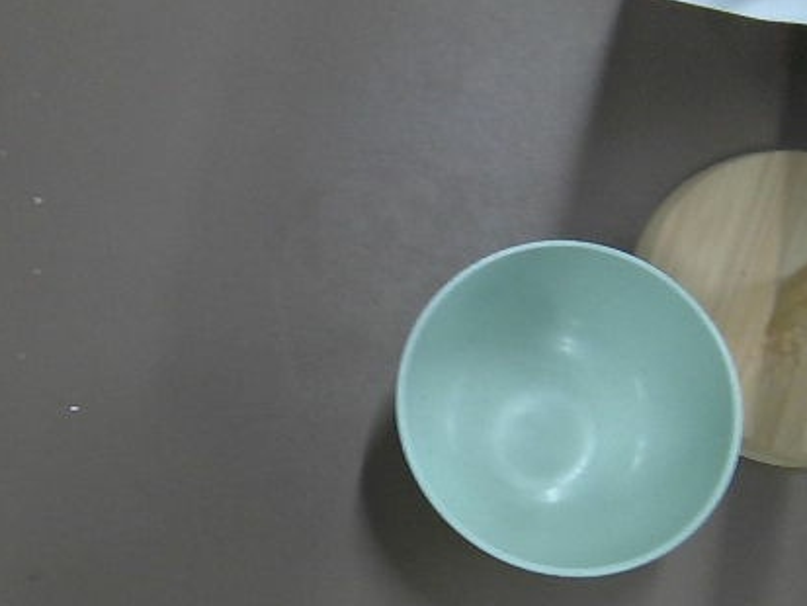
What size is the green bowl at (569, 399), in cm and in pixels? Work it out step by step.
Physical size ≈ 13.3 cm
Opposite edges: (397, 408), (739, 408)
Size in pixels = 739 - 397 = 342 px
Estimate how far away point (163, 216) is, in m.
0.421
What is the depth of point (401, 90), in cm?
43.7
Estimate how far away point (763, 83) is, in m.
0.443
